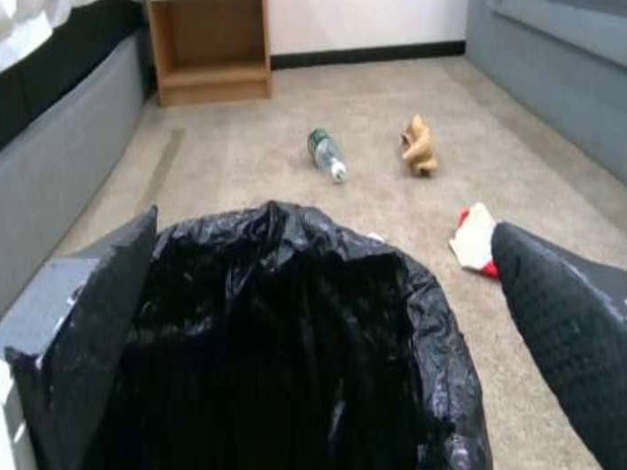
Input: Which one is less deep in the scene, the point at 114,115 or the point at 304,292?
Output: point at 304,292
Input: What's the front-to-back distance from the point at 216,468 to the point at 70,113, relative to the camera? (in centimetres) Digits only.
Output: 59.6
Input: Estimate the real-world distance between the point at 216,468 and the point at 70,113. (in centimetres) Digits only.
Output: 83.7
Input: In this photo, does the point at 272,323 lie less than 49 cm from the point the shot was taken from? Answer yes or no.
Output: yes
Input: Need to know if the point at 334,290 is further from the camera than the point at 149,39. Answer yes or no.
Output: no
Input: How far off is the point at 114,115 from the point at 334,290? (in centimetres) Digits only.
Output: 107.4
